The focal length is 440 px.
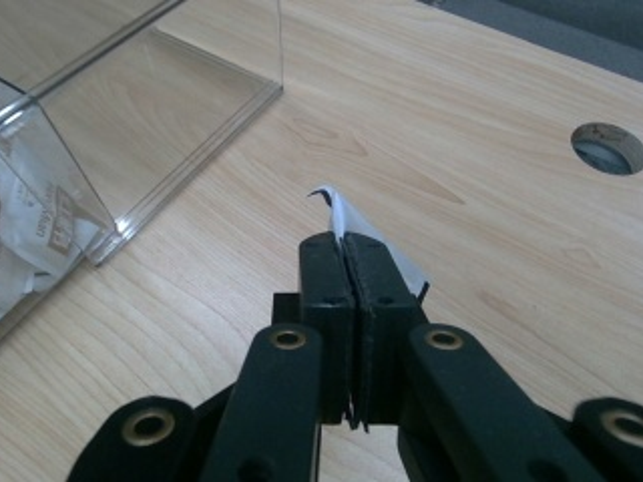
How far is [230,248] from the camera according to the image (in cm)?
25.9

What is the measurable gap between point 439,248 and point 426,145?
82mm

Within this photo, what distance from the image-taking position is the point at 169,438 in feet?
0.175

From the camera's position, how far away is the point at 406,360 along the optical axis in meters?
0.073

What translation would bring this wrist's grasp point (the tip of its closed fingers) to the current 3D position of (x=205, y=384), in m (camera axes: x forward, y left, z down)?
(0.105, 0.062, 0.066)

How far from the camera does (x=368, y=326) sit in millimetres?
80

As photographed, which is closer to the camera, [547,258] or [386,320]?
[386,320]

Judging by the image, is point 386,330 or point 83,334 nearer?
point 386,330

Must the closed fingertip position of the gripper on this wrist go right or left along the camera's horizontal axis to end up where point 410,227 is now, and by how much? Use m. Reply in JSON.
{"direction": "right", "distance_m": 0.051}

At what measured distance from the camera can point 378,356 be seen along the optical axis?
0.262 feet

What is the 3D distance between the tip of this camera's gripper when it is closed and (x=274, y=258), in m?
0.147

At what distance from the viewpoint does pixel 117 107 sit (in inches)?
12.52

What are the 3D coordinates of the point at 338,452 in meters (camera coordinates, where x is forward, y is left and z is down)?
(0.203, -0.008, 0.099)

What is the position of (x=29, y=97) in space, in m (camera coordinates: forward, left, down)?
(0.168, 0.117, -0.058)

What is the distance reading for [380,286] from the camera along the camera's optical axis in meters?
0.087

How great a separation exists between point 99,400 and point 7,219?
9.9cm

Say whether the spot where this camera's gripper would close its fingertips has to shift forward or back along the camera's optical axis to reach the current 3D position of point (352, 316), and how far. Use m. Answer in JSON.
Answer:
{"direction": "back", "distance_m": 0.031}

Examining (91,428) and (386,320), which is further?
(91,428)

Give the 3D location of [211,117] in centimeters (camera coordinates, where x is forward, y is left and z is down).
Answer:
(31.4, 8.0, -9.0)

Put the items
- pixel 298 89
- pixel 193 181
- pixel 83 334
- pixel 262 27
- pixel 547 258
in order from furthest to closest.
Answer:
pixel 262 27 → pixel 298 89 → pixel 193 181 → pixel 547 258 → pixel 83 334

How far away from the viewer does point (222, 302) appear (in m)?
0.241

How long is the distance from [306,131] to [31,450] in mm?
244

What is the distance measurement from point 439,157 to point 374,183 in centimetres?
5.1

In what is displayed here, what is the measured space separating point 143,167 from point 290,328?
0.822ft

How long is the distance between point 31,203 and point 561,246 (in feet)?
0.976

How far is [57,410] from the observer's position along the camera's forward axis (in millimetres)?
208

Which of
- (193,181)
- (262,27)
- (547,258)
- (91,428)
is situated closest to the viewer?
(91,428)
